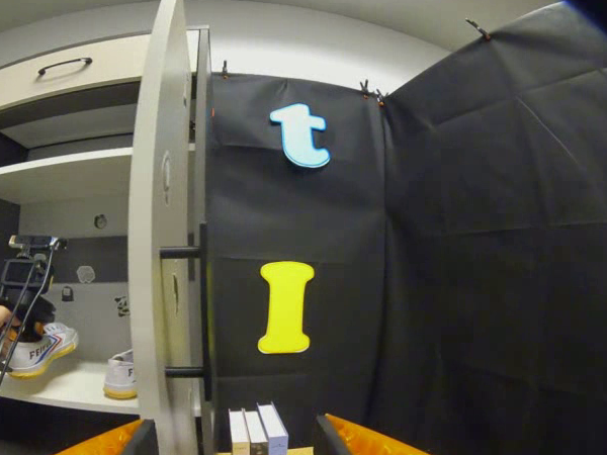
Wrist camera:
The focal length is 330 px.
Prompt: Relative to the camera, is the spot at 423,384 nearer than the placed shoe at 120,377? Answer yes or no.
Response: No.

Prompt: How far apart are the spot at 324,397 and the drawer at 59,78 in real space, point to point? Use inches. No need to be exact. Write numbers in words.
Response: Fifty inches.

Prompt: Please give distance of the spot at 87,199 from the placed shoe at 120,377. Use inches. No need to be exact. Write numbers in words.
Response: Twenty-one inches.

